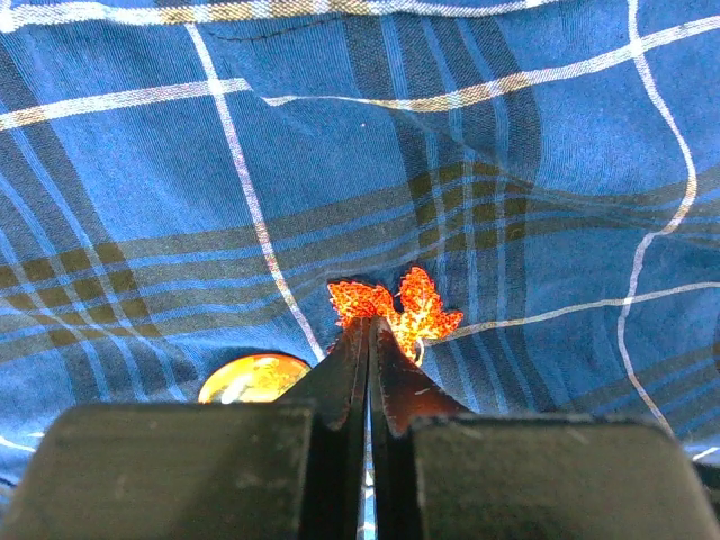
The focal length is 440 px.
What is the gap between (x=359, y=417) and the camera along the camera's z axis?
73 millimetres

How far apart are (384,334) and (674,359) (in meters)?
0.135

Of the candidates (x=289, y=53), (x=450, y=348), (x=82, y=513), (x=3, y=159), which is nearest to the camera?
(x=82, y=513)

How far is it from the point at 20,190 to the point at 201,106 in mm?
54

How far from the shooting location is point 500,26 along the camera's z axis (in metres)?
0.097

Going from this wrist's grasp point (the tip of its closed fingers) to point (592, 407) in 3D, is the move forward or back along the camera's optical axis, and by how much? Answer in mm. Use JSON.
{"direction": "forward", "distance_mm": 20}

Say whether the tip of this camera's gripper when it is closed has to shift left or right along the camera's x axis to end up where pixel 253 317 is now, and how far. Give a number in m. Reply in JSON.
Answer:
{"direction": "left", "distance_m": 0.038}

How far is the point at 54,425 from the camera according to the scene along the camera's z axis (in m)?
0.034

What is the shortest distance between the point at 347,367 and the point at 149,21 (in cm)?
7.8

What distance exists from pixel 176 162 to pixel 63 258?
4.6cm

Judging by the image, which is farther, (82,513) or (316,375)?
(316,375)

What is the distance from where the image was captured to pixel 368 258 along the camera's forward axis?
13.8cm

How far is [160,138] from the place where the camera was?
112 millimetres

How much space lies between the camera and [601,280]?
0.522ft

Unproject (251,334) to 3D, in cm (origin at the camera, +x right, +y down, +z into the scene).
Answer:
(-3.9, 2.2, 14.8)

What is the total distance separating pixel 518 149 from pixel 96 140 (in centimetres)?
10.4

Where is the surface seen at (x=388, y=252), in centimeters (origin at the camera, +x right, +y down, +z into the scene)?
(0.7, -0.6, 13.8)

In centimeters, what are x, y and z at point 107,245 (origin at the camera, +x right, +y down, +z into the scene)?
(-7.4, -0.7, 12.6)

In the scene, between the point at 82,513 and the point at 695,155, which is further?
the point at 695,155

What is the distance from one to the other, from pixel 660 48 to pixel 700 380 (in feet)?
0.454

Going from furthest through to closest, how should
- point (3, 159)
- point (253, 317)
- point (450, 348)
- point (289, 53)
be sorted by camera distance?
point (450, 348) → point (253, 317) → point (3, 159) → point (289, 53)

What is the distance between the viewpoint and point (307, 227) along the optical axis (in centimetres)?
13.1

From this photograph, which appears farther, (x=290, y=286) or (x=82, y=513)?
(x=290, y=286)

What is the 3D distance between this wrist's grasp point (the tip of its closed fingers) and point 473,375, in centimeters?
5.1

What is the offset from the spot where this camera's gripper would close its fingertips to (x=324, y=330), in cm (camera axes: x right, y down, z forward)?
(-1.5, 0.1, 0.2)

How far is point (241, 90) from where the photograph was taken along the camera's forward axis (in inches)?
4.34

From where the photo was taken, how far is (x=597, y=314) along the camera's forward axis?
6.58 inches
